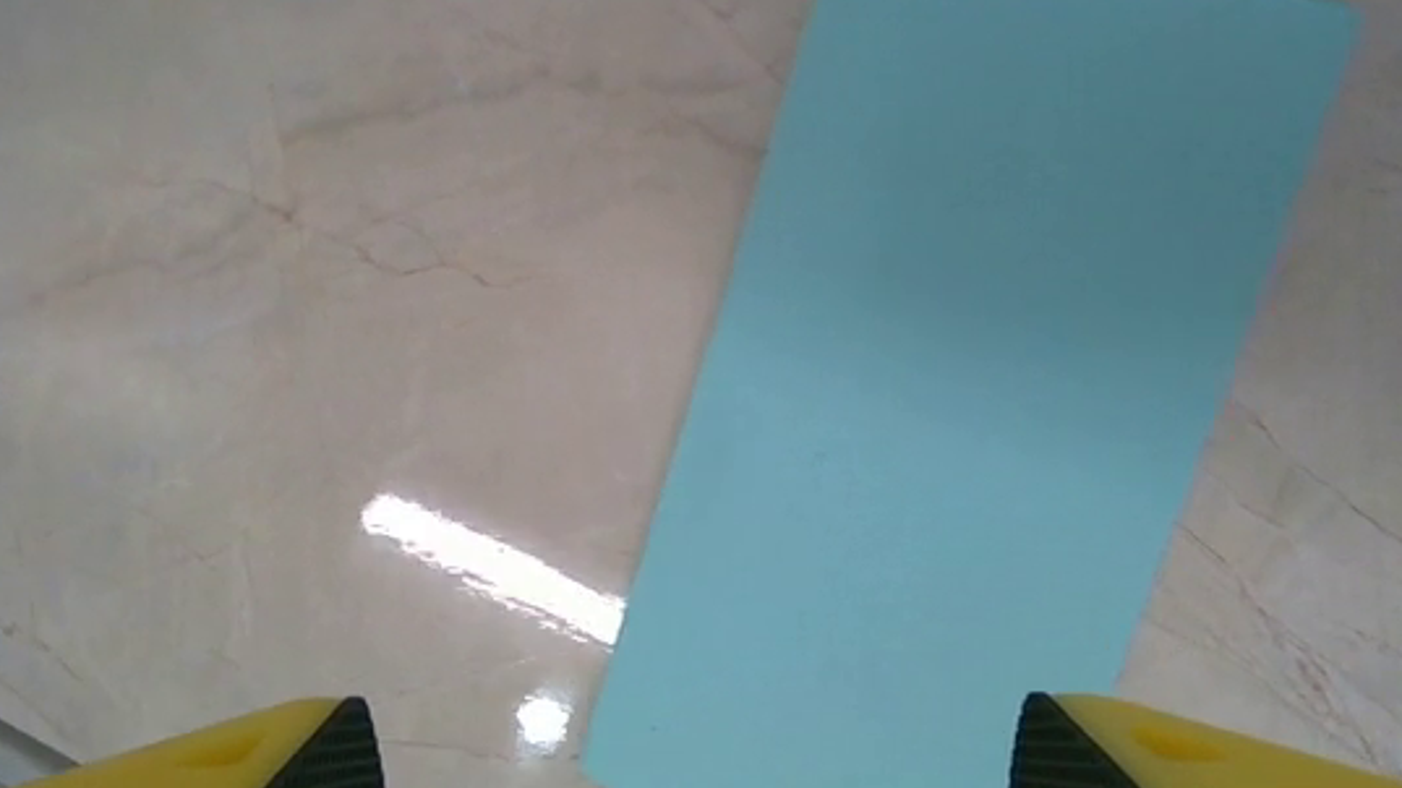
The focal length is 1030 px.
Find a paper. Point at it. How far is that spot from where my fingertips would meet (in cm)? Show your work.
Where the fingertips would meet: at (696, 748), depth ≈ 9.3 cm
Paper: at (1048, 129), depth ≈ 19.7 cm
Ahead = object depth - fingertip depth = 19.7 - 9.3 = 10.4 cm
Right of the fingertips ≈ 6.9 cm
Down from the fingertips ≈ -8.0 cm
Straight-line distance = √(ahead² + right² + down²) = √(10.4² + 6.9² + (-8.0)²) = 14.8 cm
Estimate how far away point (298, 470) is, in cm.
24.0
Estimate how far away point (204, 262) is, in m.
0.243
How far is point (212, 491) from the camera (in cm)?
24.6
